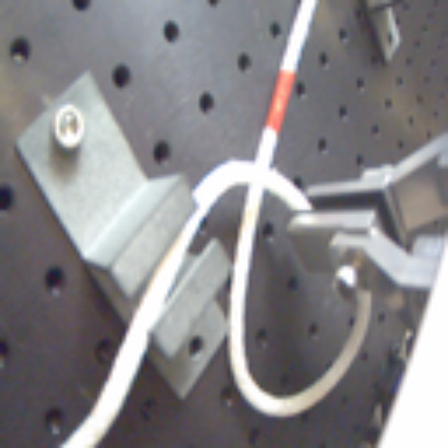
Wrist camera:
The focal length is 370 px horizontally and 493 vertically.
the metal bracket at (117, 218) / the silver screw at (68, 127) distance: 1.0 inches
